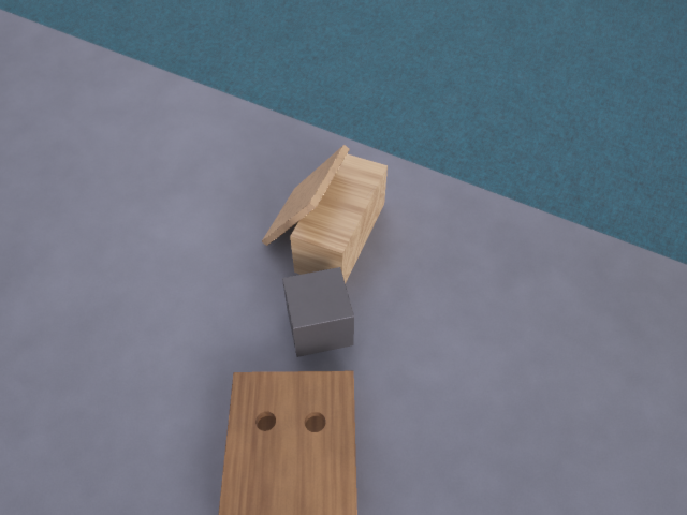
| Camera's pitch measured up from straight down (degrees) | 36° |
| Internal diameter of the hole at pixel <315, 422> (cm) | 1.3 centimeters |
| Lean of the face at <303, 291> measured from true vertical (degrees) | 90° |
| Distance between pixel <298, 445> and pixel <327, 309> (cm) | 8.3 centimeters |
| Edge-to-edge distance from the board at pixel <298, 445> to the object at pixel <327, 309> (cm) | 1.9 centimeters |
